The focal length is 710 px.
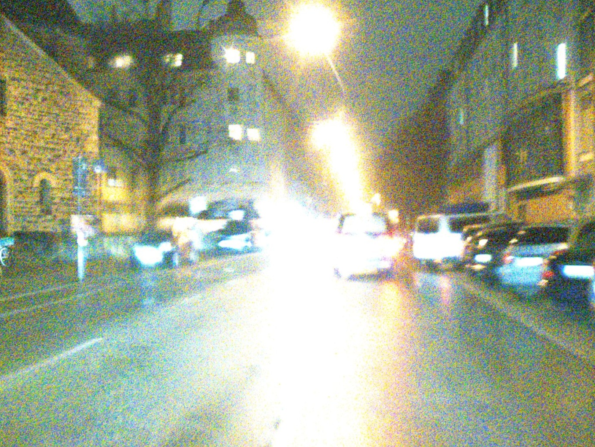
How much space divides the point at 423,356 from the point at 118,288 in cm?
1196

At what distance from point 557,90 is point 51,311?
1104 inches

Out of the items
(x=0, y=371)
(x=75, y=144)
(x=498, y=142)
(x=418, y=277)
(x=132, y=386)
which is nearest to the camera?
(x=132, y=386)

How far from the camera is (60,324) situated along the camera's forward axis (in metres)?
11.3

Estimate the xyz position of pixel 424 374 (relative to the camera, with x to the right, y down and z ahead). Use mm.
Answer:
(1371, 1552, 7718)

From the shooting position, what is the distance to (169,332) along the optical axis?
1003cm

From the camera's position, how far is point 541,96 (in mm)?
35504

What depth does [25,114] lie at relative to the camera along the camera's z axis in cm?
2913

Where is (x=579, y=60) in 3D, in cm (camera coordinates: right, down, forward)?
(1289, -709, 3299)

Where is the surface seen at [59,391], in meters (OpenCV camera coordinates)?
(-2.22, 1.50, 6.56)

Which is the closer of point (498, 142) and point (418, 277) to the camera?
point (418, 277)

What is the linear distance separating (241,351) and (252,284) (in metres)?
9.73

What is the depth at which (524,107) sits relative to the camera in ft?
124

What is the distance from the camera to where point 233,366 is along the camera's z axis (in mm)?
7988

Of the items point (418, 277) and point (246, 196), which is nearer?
point (418, 277)

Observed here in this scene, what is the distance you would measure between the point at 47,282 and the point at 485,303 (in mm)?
12567

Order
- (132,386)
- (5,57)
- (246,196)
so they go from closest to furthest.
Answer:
(132,386), (5,57), (246,196)

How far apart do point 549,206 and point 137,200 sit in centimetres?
4191

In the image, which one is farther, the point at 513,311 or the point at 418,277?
the point at 418,277

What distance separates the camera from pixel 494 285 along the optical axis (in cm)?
1835

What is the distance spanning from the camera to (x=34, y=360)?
817cm

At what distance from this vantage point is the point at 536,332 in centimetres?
1094

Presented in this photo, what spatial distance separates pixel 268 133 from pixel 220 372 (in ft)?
201
